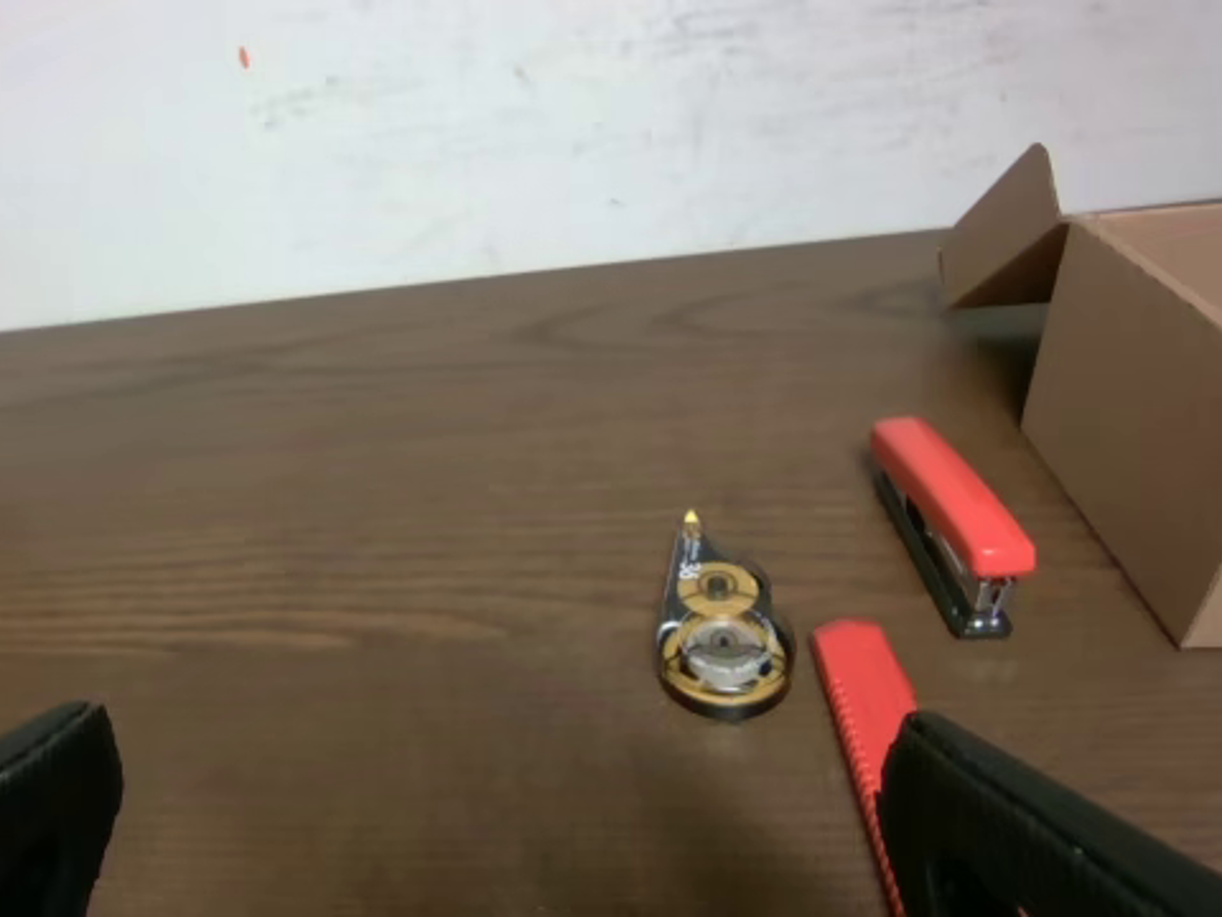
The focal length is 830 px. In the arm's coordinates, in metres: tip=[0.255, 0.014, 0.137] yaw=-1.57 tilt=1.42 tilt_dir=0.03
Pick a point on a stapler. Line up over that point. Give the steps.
Stapler: pixel (948, 520)
Where the gripper would land: below the image
Gap right in the image ≈ 0.141 m
Gap up in the image ≈ 0.161 m
Image right, in the arm's axes = (cos(yaw), sin(yaw)) = (cos(-1.57), sin(-1.57)) = (0.001, -1.000)
Image up, in the arm's axes = (-sin(yaw), cos(yaw)) = (1.000, 0.001)
Move = gap right × image right + gap up × image up = 0.141 × (0.001, -1.000) + 0.161 × (1.000, 0.001) = (0.161, -0.141) m
Goal = tip + move = (0.255, 0.014) + (0.161, -0.141) = (0.416, -0.127) m
Distance to move = √(0.161² + (-0.141)²) = 0.214 m
Lined up before the move (within 0.02 m)? 0.214 ≥ 0.02, so no
